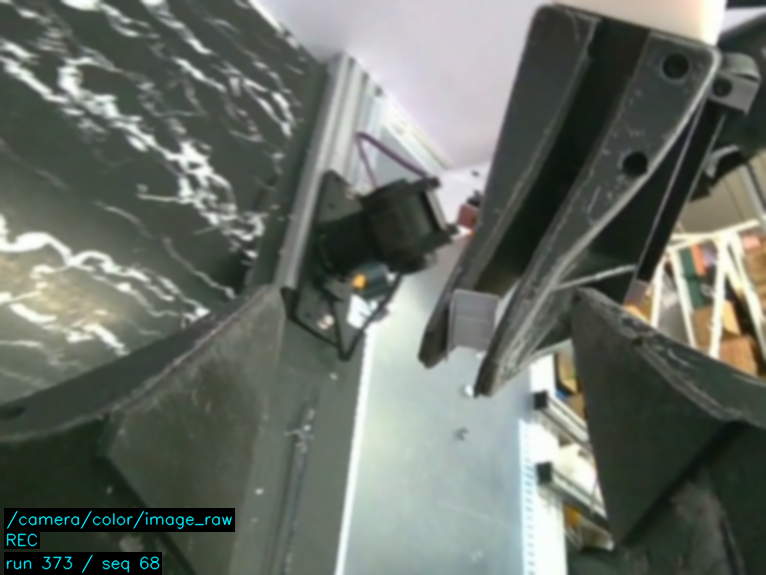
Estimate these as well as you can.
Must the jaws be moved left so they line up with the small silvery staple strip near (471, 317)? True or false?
False
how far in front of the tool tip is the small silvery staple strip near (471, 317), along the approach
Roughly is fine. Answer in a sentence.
That'd be 1 cm.
